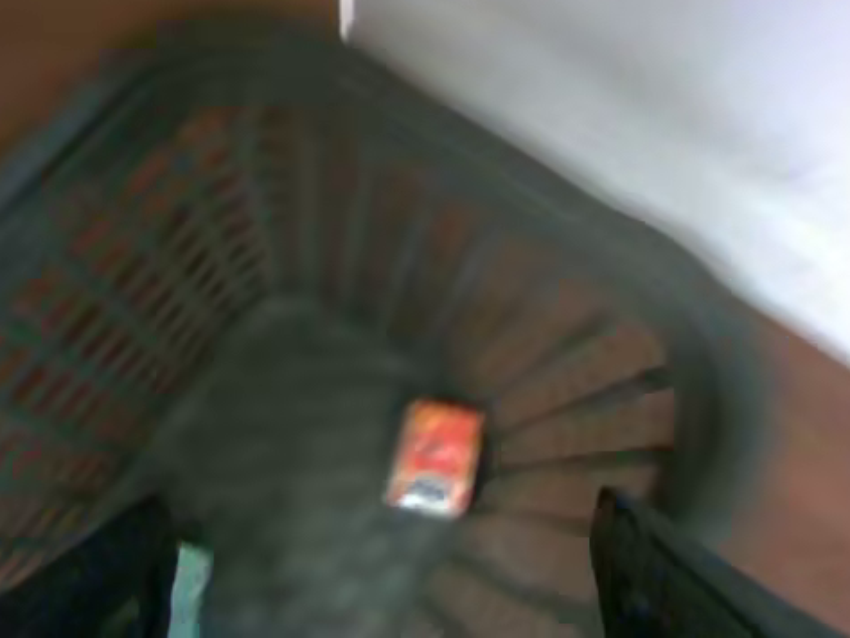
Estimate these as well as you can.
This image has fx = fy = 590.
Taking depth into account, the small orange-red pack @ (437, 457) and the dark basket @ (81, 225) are 280 mm apart.
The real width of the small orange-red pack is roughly 62 mm.
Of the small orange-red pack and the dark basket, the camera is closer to the dark basket.
